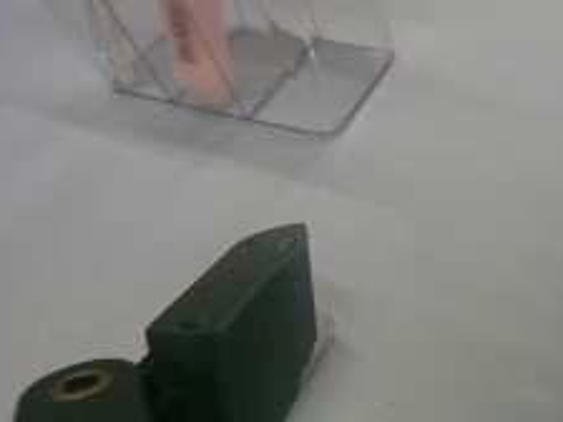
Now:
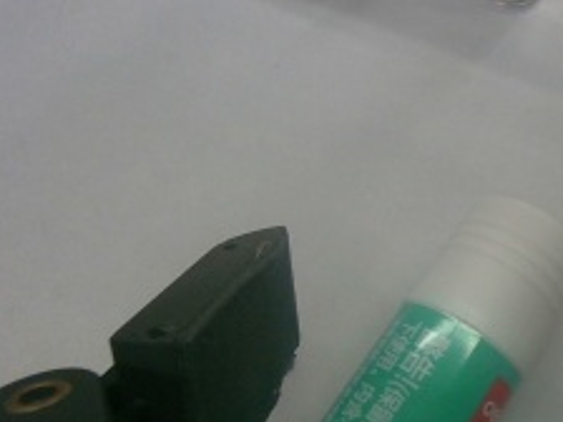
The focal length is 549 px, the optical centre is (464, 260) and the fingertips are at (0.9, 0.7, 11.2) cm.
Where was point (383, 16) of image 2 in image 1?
[235, 153]
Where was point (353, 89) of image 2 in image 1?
[210, 209]
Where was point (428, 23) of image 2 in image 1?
[266, 155]
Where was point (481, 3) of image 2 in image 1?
[304, 137]
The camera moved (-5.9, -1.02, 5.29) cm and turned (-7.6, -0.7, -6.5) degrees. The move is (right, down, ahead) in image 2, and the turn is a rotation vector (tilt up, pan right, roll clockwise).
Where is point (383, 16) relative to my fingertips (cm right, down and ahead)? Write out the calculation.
Same point in image 1: (235, 153)
Lens distortion: small
Corrected for the turn = (235, 153) rotated by (7.6, 0.7, 6.5) degrees = (252, 50)
Shift in x = 252 - 383 = -131 px
Pixels from centre = 252 - 464 = -212 px
Depth = (focal length * move right - pixels from centre * move ahead) / shift = (549 * (-5.9) - (-212) * 5.29) / (-131) = (-3239.1 - (-1121.48)) / (-131) = -2117.62 / (-131) = 16.2 cm
Right of the camera = (x - centre x) * depth / focal length = (383 - 464) * 16.2 / 549 = -2.4 cm
Down from the camera = (y - centre y) * depth / focal length = (16 - 260) * 16.2 / 549 = -7.2 cm
Offset = (right, down, depth) - fingertips = (-2.4, -7.2, 16.2) - (0.9, 0.7, 11.2) = (-3.3, -7.9, 5.0) cm
If I closed now, would that point be between the fingertips? no
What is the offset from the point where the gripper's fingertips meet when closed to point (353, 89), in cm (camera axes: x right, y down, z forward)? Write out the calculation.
Same point in image 1: (210, 209)
Lens distortion: small
Corrected for the turn = (210, 209) rotated by (7.6, 0.7, 6.5) degrees = (224, 106)
Shift in x = 224 - 353 = -129 px
Pixels from centre = 224 - 464 = -240 px
Depth = (focal length * move right - pixels from centre * move ahead) / shift = (549 * (-5.9) - (-240) * 5.29) / (-129) = (-3239.1 - (-1269.6)) / (-129) = -1969.5 / (-129) = 15.3 cm
Right of the camera = (x - centre x) * depth / focal length = (353 - 464) * 15.3 / 549 = -3.1 cm
Down from the camera = (y - centre y) * depth / focal length = (89 - 260) * 15.3 / 549 = -4.8 cm
Offset = (right, down, depth) - fingertips = (-3.1, -4.8, 15.3) - (0.9, 0.7, 11.2) = (-4.0, -5.5, 4.1) cm
If I closed now, would that point be between the fingertips? no
